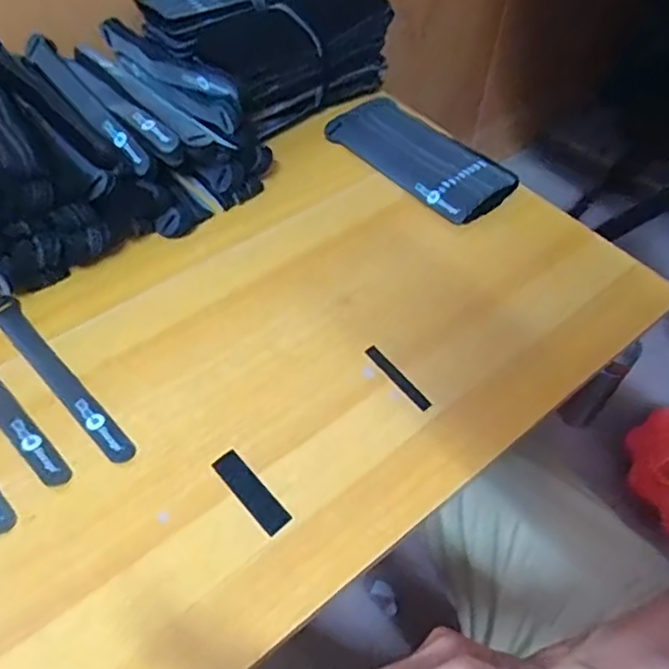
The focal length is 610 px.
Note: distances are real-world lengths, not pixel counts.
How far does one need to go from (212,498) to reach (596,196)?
50.86 inches

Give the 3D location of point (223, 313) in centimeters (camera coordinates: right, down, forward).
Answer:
(-9.2, -1.8, 51.4)

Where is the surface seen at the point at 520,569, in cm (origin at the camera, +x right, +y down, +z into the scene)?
(14.9, 18.9, 48.4)

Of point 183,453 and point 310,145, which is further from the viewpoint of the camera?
point 310,145

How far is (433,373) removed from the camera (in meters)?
0.49

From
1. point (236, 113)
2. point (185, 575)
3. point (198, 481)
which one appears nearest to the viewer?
point (185, 575)

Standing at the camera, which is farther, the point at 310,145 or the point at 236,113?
the point at 310,145

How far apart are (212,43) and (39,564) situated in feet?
1.68

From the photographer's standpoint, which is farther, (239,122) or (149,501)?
(239,122)

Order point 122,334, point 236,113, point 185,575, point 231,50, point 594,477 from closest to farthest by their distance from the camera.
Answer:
point 185,575 → point 122,334 → point 236,113 → point 231,50 → point 594,477

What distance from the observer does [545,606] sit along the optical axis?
0.47m

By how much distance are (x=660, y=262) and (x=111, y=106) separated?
3.199 feet

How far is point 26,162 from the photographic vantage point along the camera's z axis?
467 mm

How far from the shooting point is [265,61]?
63.0 centimetres

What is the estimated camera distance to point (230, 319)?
51.0 cm

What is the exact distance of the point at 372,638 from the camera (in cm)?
77.8

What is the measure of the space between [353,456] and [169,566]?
0.468 feet

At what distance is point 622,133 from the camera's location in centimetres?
120.7

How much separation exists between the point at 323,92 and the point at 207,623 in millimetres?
522

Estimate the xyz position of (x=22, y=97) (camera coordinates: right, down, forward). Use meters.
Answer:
(-0.276, -0.210, 0.552)

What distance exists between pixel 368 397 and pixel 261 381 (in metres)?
0.08

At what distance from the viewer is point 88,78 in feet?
1.93

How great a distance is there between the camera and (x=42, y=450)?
44.1cm
